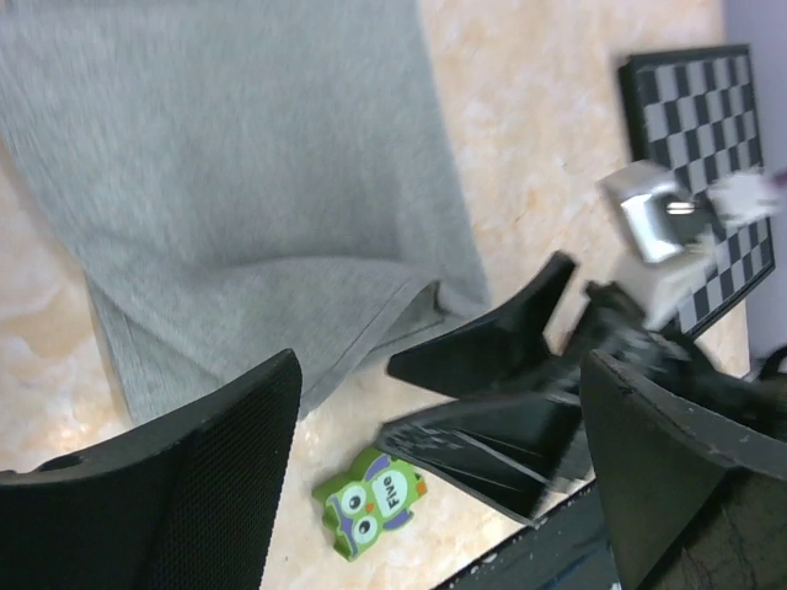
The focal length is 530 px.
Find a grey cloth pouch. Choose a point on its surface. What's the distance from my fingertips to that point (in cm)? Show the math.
Where the fingertips would meet: pixel (440, 364), depth ≈ 14.9 cm
Grey cloth pouch: pixel (223, 132), depth ≈ 29.6 cm
Ahead = object depth - fingertip depth = 29.6 - 14.9 = 14.7 cm
Right of the fingertips ≈ -12.2 cm
Down from the fingertips ≈ -11.1 cm
Straight-line distance = sqrt(ahead^2 + right^2 + down^2) = sqrt(14.7^2 + (-12.2)^2 + (-11.1)^2) = 22.1 cm
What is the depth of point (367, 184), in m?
0.36
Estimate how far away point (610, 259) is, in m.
0.54
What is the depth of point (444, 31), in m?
0.40
